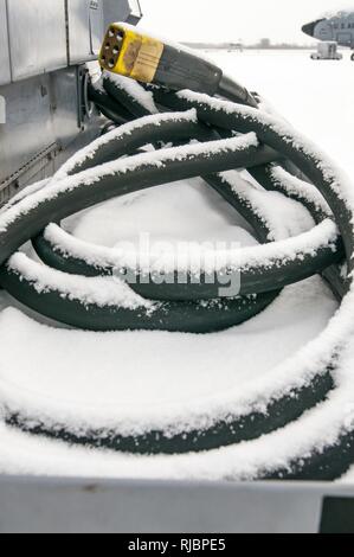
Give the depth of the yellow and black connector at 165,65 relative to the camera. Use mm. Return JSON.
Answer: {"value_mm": 1417}
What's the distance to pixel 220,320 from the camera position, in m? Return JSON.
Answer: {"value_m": 1.08}
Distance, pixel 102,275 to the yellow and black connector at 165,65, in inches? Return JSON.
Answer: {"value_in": 19}
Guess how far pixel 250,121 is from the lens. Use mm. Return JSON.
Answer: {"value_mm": 1304}
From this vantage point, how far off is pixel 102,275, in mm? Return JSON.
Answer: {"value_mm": 1089}
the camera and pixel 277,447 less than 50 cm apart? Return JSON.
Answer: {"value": false}
